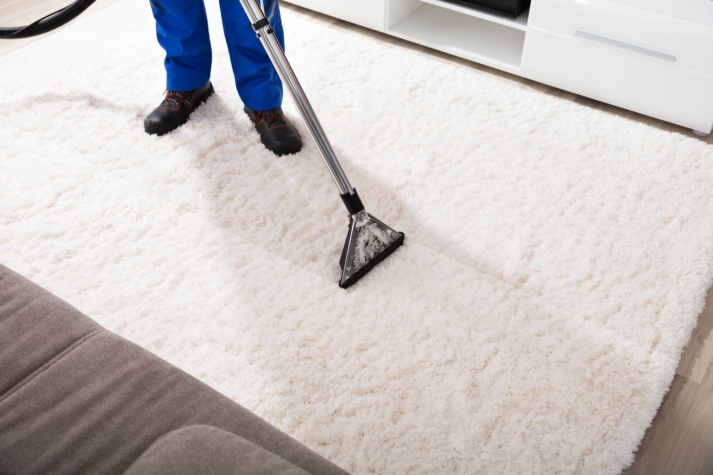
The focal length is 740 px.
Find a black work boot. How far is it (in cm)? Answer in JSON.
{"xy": [175, 109], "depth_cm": 259.7}
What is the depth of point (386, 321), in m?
2.025
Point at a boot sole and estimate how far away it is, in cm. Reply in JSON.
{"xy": [182, 122], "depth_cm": 262.1}
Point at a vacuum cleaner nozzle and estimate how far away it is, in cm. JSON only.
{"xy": [365, 246], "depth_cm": 212.1}
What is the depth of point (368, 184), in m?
2.383
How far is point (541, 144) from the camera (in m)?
2.512
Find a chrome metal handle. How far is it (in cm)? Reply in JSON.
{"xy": [625, 45], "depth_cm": 248.7}
